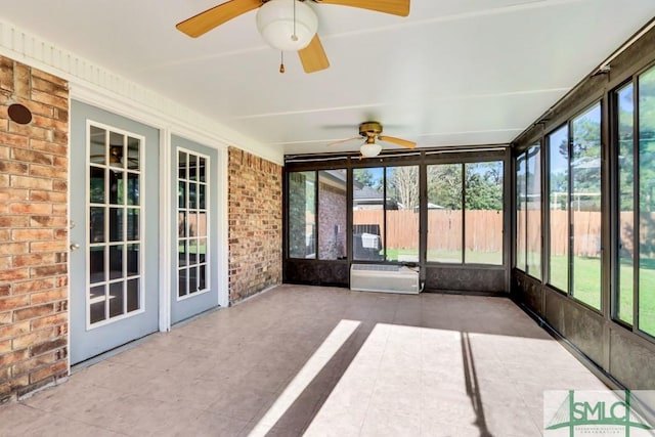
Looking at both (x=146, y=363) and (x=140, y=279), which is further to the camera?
(x=140, y=279)

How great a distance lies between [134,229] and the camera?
3365 mm

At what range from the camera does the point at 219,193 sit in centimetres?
467

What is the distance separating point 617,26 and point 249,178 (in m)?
4.55

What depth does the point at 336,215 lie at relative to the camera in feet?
21.0

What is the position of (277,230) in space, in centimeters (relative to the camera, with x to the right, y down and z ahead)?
(-97, 24, 639)

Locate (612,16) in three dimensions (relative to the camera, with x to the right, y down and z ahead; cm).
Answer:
(182, -129, 209)

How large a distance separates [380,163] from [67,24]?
15.6 ft

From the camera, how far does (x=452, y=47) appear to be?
2.45 meters

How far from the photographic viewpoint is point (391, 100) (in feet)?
11.6

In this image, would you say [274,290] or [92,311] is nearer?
[92,311]

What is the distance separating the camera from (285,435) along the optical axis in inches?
77.2

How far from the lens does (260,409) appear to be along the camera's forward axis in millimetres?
2213

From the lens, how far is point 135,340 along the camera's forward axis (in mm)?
3357

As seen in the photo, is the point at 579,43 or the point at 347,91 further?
the point at 347,91

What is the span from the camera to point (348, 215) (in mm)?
6309

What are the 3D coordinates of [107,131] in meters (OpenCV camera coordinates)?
(-2.06, -0.82, 3.09)

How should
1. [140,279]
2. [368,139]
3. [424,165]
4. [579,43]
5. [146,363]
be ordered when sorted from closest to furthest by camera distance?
[579,43], [146,363], [140,279], [368,139], [424,165]

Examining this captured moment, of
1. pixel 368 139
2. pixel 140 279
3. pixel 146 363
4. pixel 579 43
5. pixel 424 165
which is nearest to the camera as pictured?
pixel 579 43

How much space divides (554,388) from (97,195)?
4.14m

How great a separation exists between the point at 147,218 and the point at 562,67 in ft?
13.6

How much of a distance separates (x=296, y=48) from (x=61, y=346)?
280cm

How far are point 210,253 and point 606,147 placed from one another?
4.47 metres
